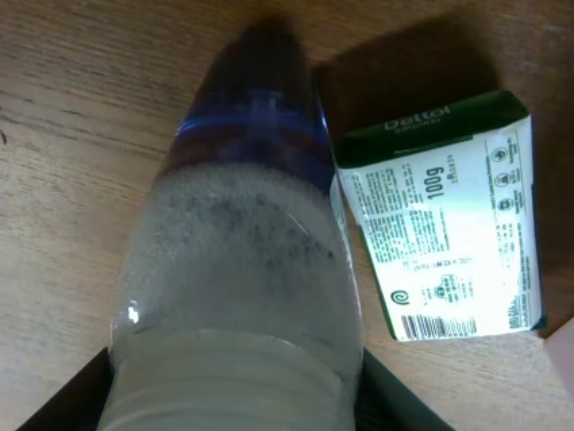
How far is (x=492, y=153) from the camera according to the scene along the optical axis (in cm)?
13.6

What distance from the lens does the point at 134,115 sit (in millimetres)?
172

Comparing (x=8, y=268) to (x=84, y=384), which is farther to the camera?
(x=8, y=268)

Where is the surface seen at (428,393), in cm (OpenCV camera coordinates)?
(7.5, 9.6, 24.6)

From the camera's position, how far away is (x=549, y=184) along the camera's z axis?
17.3 cm

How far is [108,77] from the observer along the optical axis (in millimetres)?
164

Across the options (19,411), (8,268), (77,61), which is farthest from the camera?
(19,411)

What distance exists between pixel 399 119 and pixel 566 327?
0.427ft

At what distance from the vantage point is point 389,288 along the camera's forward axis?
0.551ft

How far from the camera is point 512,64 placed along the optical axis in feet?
0.50

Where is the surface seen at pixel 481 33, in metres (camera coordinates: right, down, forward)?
(0.062, -0.059, 0.147)

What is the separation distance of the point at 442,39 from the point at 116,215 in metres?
0.15

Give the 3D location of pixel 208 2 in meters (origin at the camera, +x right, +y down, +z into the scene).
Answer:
(-0.027, -0.073, 0.147)

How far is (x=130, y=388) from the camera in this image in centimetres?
6.5

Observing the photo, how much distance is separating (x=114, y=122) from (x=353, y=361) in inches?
5.57

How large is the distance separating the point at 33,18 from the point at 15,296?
0.529ft

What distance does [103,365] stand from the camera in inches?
3.03

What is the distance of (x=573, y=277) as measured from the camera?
0.20m

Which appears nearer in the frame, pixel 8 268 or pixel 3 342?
pixel 8 268

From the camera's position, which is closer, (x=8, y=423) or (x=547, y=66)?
(x=547, y=66)

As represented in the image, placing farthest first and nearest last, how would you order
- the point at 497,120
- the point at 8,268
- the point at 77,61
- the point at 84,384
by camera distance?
1. the point at 8,268
2. the point at 77,61
3. the point at 497,120
4. the point at 84,384

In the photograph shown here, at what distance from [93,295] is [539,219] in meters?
0.21

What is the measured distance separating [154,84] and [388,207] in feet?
0.32
